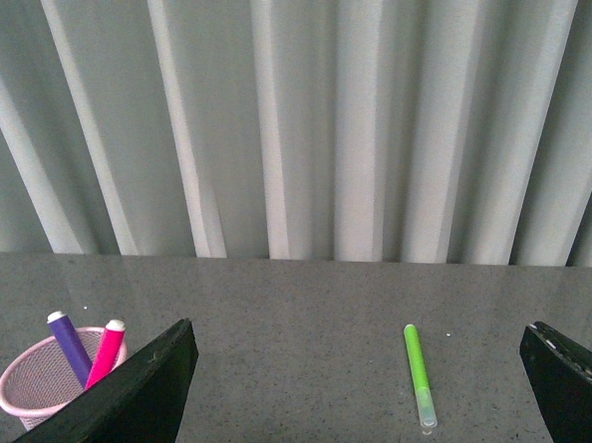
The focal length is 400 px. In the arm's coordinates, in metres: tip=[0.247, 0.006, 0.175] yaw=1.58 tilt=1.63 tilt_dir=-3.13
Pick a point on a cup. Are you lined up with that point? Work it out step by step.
Cup: pixel (41, 384)
Where the gripper would land if it went straight down: below the image
Offset right in the image ≈ -0.252 m
Offset up in the image ≈ 0.164 m
Image right, in the arm's axes = (cos(yaw), sin(yaw)) = (cos(1.58), sin(1.58)) = (-0.009, 1.000)
Image up, in the arm's axes = (-sin(yaw), cos(yaw)) = (-1.000, -0.009)
Move = offset right × image right + offset up × image up = -0.252 × (-0.009, 1.000) + 0.164 × (-1.000, -0.009) = (-0.162, -0.253) m
Goal = tip + move = (0.247, 0.006) + (-0.162, -0.253) = (0.085, -0.247) m
Length of the move = √((-0.162)² + (-0.253)²) = 0.300 m
Lined up (within 0.02 m)? 0.300 ≥ 0.02, so no
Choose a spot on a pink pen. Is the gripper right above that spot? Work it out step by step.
Pink pen: pixel (103, 349)
Where the gripper would land if it went straight down: below the image
Offset right in the image ≈ -0.190 m
Offset up in the image ≈ 0.168 m
Image right, in the arm's axes = (cos(yaw), sin(yaw)) = (cos(1.58), sin(1.58)) = (-0.009, 1.000)
Image up, in the arm's axes = (-sin(yaw), cos(yaw)) = (-1.000, -0.009)
Move = offset right × image right + offset up × image up = -0.190 × (-0.009, 1.000) + 0.168 × (-1.000, -0.009) = (-0.166, -0.192) m
Goal = tip + move = (0.247, 0.006) + (-0.166, -0.192) = (0.081, -0.186) m
Length of the move = √((-0.166)² + (-0.192)²) = 0.254 m
Lined up (within 0.02 m)? 0.254 ≥ 0.02, so no
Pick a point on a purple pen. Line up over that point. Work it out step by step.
Purple pen: pixel (69, 345)
Where the gripper would land if it went straight down: below the image
Offset right in the image ≈ -0.228 m
Offset up in the image ≈ 0.181 m
Image right, in the arm's axes = (cos(yaw), sin(yaw)) = (cos(1.58), sin(1.58)) = (-0.009, 1.000)
Image up, in the arm's axes = (-sin(yaw), cos(yaw)) = (-1.000, -0.009)
Move = offset right × image right + offset up × image up = -0.228 × (-0.009, 1.000) + 0.181 × (-1.000, -0.009) = (-0.179, -0.230) m
Goal = tip + move = (0.247, 0.006) + (-0.179, -0.230) = (0.068, -0.224) m
Length of the move = √((-0.179)² + (-0.230)²) = 0.291 m
Lined up before moving (within 0.02 m)? 0.291 ≥ 0.02, so no
